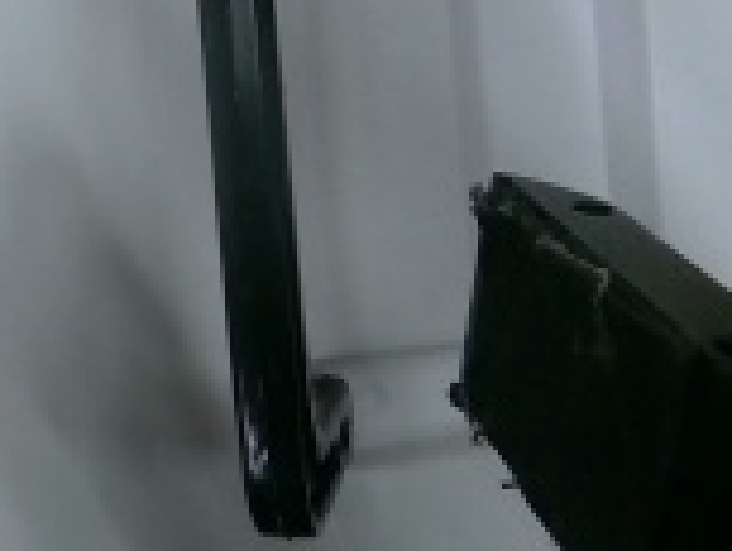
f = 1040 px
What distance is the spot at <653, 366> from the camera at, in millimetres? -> About 85 mm.
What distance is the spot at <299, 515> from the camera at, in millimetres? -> About 111 mm.
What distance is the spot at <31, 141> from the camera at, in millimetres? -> About 135 mm.
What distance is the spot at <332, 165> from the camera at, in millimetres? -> About 152 mm.
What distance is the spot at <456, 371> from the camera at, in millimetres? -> About 162 mm.
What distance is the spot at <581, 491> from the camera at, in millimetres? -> About 95 mm.
